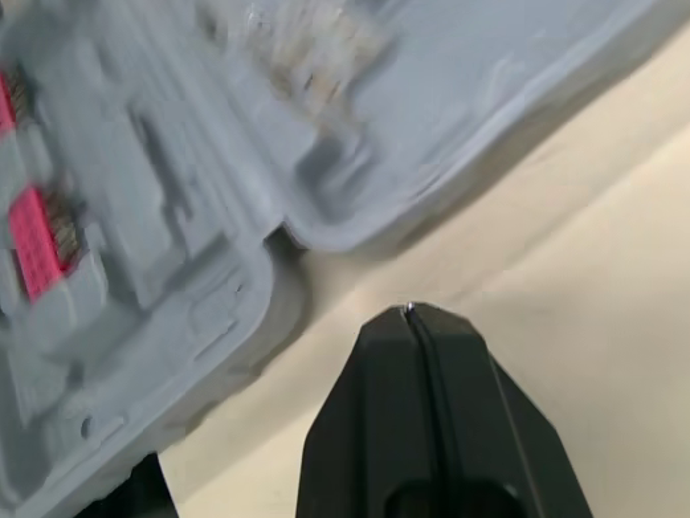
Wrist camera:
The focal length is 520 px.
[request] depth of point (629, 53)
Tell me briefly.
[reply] 11.0 centimetres, roughly.
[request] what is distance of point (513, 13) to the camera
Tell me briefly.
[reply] Around 13.4 centimetres.
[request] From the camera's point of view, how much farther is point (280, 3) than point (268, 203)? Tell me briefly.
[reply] 3.9 centimetres.
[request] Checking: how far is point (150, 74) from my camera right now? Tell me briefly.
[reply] Close to 19.4 centimetres.
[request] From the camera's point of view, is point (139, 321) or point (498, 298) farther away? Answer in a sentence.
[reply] Point (139, 321) is the farther one.
